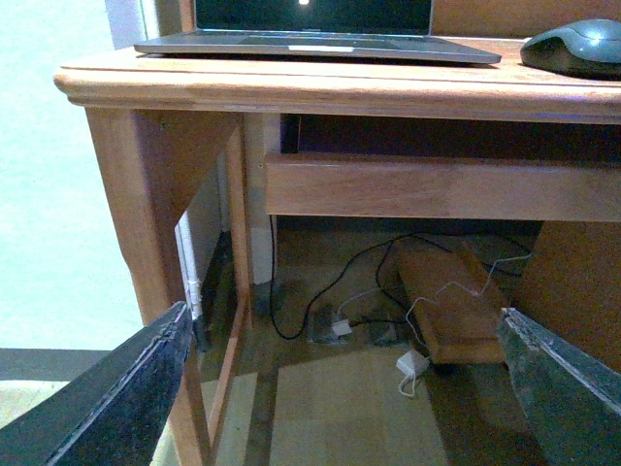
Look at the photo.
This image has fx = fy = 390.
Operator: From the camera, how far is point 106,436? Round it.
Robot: 0.07m, roughly.
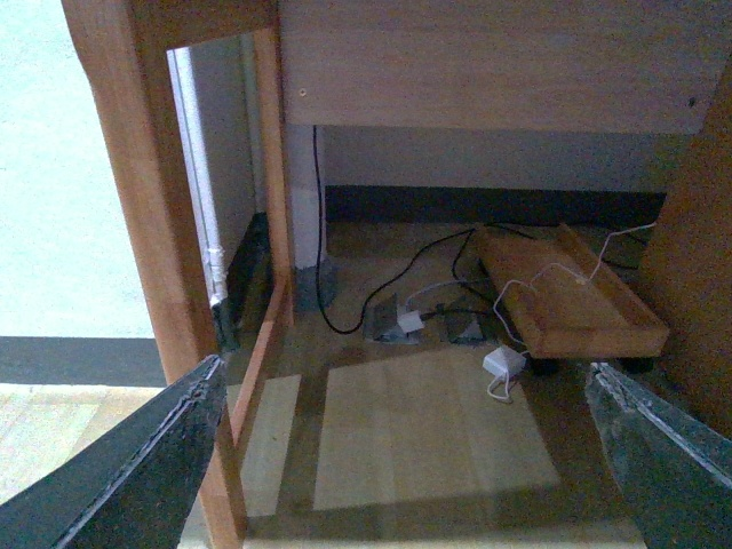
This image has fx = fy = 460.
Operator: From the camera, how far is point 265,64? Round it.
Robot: 0.70m, roughly.
